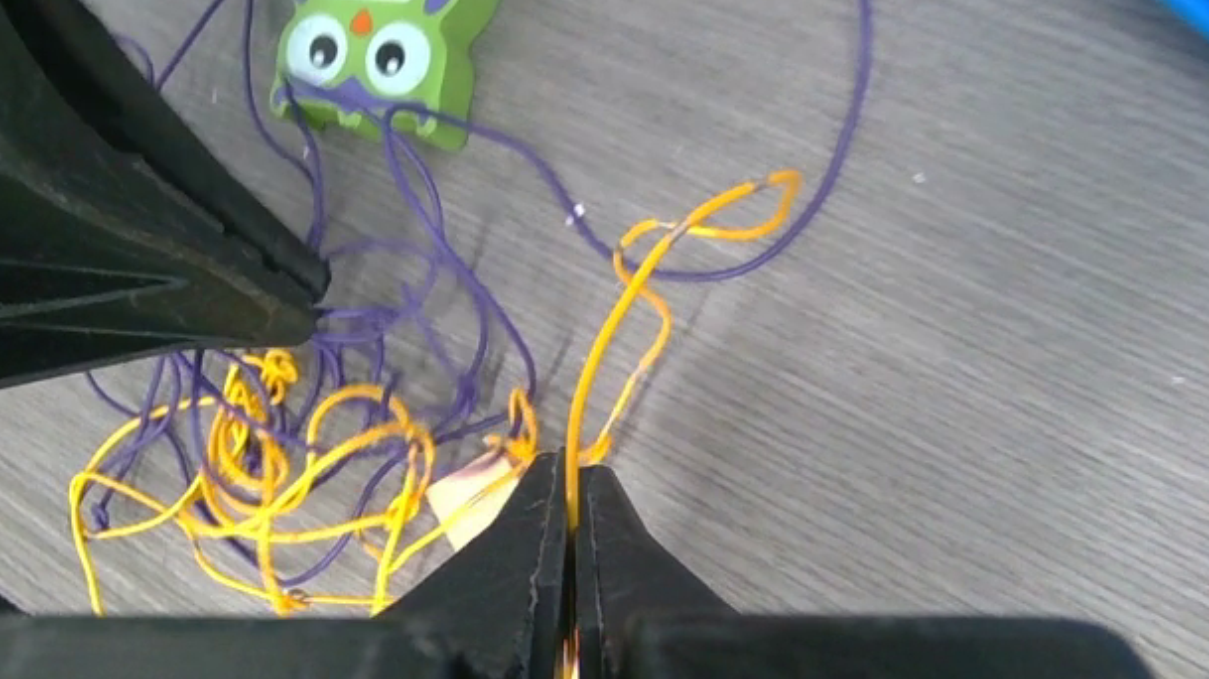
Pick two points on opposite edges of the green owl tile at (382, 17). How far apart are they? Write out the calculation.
Actual span: about 4.8 cm
Opposite edges: (296, 12), (488, 24)
Span in pixels = sqrt((488 - 296)^2 + (24 - 12)^2) = 192 px
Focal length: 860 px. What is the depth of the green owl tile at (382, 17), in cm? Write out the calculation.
Distance from the camera = focal length * actual span / span in pixels = 860 * 4.8 / 192 = 21.5 cm
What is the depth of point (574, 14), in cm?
21.6
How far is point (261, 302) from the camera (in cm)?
18.7
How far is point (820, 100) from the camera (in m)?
0.201
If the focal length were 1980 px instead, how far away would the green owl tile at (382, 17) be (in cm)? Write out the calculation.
Distance from the camera = focal length * actual span / span in pixels = 1980 * 4.8 / 192 = 49.5 cm
